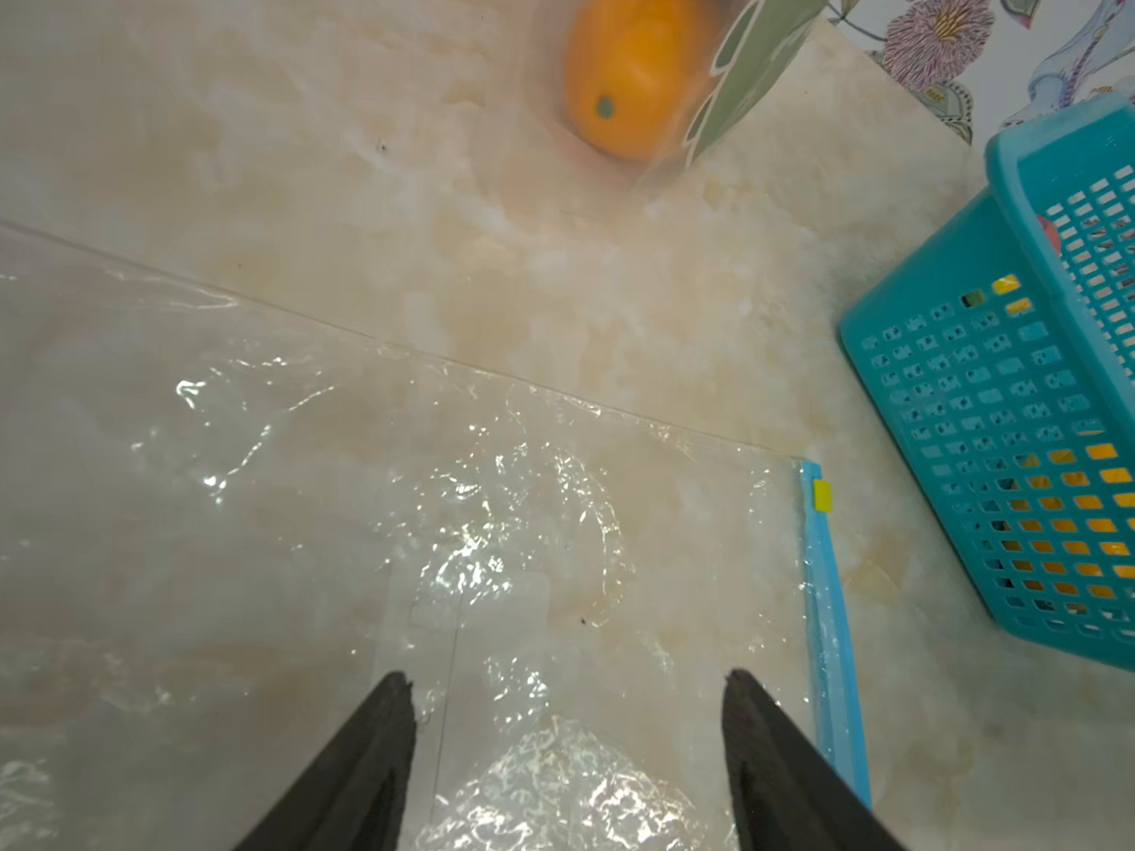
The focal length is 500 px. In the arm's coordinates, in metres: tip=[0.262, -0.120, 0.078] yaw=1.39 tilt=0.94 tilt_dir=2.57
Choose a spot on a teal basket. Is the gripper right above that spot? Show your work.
Teal basket: pixel (1070, 360)
Going straight down, the gripper lands at: (467, 674)
Gap right in the image ≈ 0.205 m
Gap up in the image ≈ 0.103 m
Image right, in the arm's axes = (cos(yaw), sin(yaw)) = (cos(1.39), sin(1.39)) = (0.180, 0.984)
Image up, in the arm's axes = (-sin(yaw), cos(yaw)) = (-0.984, 0.180)
Move = gap right · image right + gap up · image up = 0.205 · (0.180, 0.984) + 0.103 · (-0.984, 0.180) = (-0.064, 0.220) m
New position = tip + move = (0.262, -0.120) + (-0.064, 0.220) = (0.198, 0.100) m
Distance to move = √((-0.064)² + 0.220²) = 0.229 m
Lined up (within 0.02 m)? 0.229 ≥ 0.02, so no
